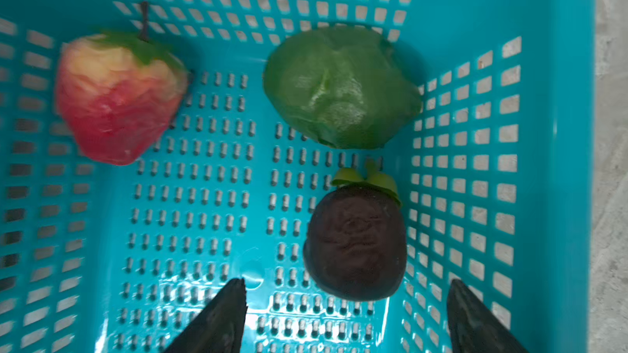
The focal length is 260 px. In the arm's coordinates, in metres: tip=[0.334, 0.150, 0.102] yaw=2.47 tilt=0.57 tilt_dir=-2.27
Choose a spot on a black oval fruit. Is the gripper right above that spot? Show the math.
Black oval fruit: pixel (355, 241)
Where the gripper would land: (345, 261)
Offset right in the image ≈ 0.005 m
Offset up in the image ≈ 0.008 m
Image right, in the arm's axes = (cos(yaw), sin(yaw)) = (cos(2.47), sin(2.47)) = (-0.783, 0.622)
Image up, in the arm's axes = (-sin(yaw), cos(yaw)) = (-0.622, -0.783)
Move = offset right × image right + offset up × image up = 0.005 × (-0.783, 0.622) + 0.008 × (-0.622, -0.783) = (-0.009, -0.003) m
New position = tip + move = (0.334, 0.150) + (-0.009, -0.003) = (0.325, 0.147) m
Length of the move = √((-0.009)² + (-0.003)²) = 0.009 m
Lined up (within 0.02 m)? 0.009 < 0.02, so yes
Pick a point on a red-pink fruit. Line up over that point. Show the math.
Red-pink fruit: pixel (117, 97)
Where the gripper would land: (345, 261)
Offset right in the image ≈ -0.117 m
Offset up in the image ≈ 0.076 m
Image right, in the arm's axes = (cos(yaw), sin(yaw)) = (cos(2.47), sin(2.47)) = (-0.783, 0.622)
Image up, in the arm's axes = (-sin(yaw), cos(yaw)) = (-0.622, -0.783)
Move = offset right × image right + offset up × image up = -0.117 × (-0.783, 0.622) + 0.076 × (-0.622, -0.783) = (0.044, -0.132) m
New position = tip + move = (0.334, 0.150) + (0.044, -0.132) = (0.378, 0.018) m
Length of the move = √(0.044² + (-0.132)²) = 0.139 m
Lined up before moving (within 0.02 m)? 0.139 ≥ 0.02, so no
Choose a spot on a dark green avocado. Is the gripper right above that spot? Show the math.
Dark green avocado: pixel (341, 88)
Where the gripper would land: (345, 261)
Offset right in the image ≈ -0.003 m
Offset up in the image ≈ 0.077 m
Image right, in the arm's axes = (cos(yaw), sin(yaw)) = (cos(2.47), sin(2.47)) = (-0.783, 0.622)
Image up, in the arm's axes = (-sin(yaw), cos(yaw)) = (-0.622, -0.783)
Move = offset right × image right + offset up × image up = -0.003 × (-0.783, 0.622) + 0.077 × (-0.622, -0.783) = (-0.046, -0.062) m
New position = tip + move = (0.334, 0.150) + (-0.046, -0.062) = (0.288, 0.088) m
Length of the move = √((-0.046)² + (-0.062)²) = 0.077 m
Lined up (within 0.02 m)? 0.077 ≥ 0.02, so no
